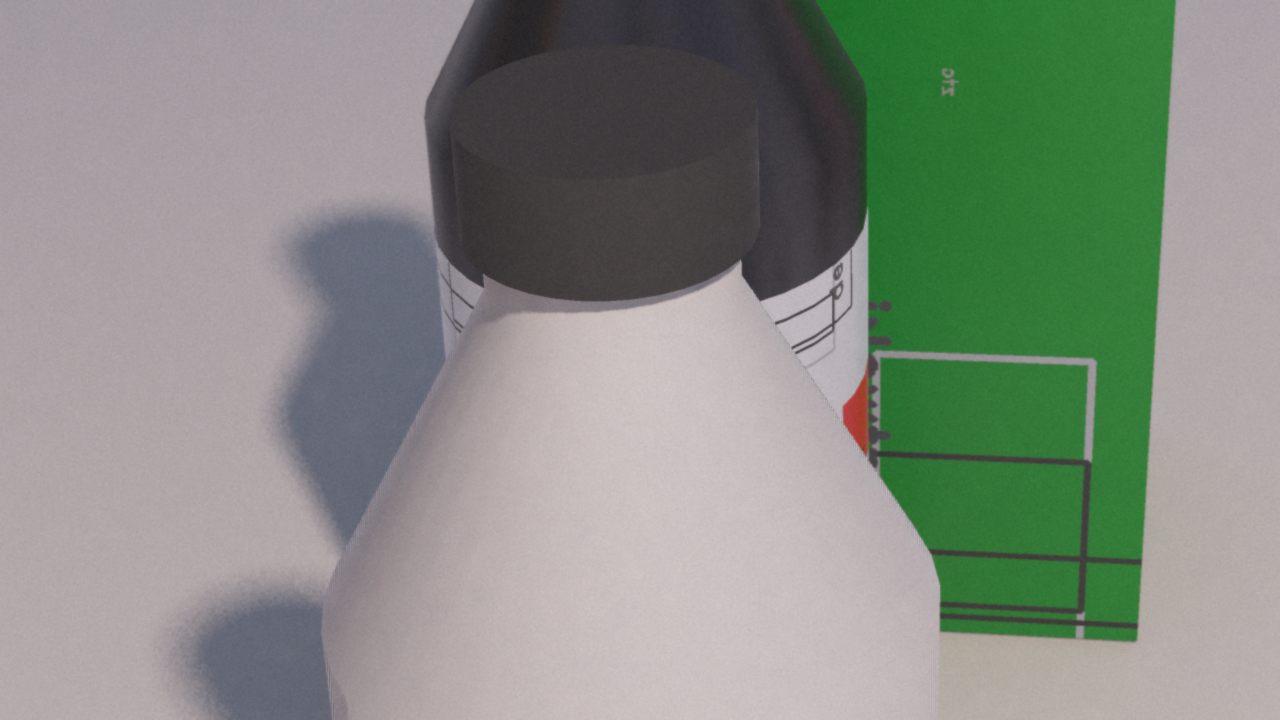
Report the point-to-point distance between the point at x=1066, y=477 and the point at x=1079, y=241. Report lengths in centimeters. Return JSON. Answer: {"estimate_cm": 4.8}
How far is the point at x=832, y=7 from me, looking through this camera, in centimeters? Return JSON. Answer: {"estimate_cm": 44.9}
Could you tell me how far apart the point at x=832, y=7 and the point at x=445, y=668 really are, in centimeters? Return JSON. Answer: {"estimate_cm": 20.1}
